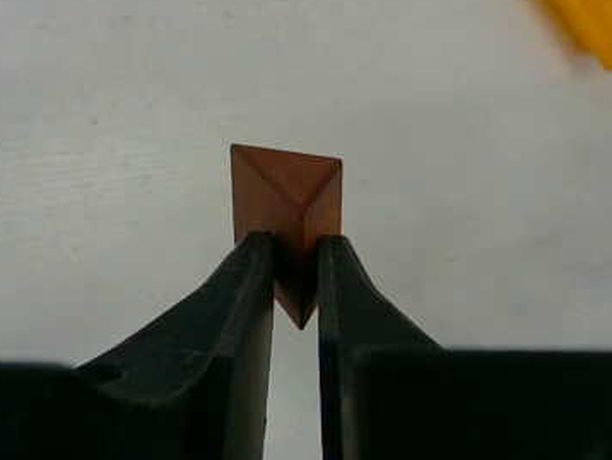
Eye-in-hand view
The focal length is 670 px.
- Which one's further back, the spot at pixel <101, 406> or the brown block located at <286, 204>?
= brown block located at <286, 204>
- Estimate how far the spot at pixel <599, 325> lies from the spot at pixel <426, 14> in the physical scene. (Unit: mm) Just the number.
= 280
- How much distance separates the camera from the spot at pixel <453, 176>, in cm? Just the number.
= 46.0
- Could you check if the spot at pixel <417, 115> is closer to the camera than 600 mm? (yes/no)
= yes
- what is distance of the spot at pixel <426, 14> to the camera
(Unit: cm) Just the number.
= 44.7
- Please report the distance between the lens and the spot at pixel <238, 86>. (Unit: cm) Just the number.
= 37.5
